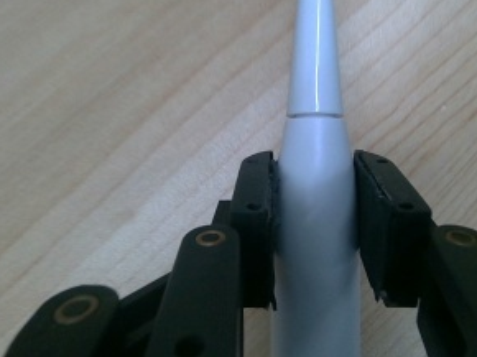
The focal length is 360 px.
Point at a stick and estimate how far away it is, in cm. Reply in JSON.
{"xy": [314, 88], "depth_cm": 8.9}
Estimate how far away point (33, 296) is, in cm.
12.2
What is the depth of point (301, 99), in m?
0.089
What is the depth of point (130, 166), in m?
0.123
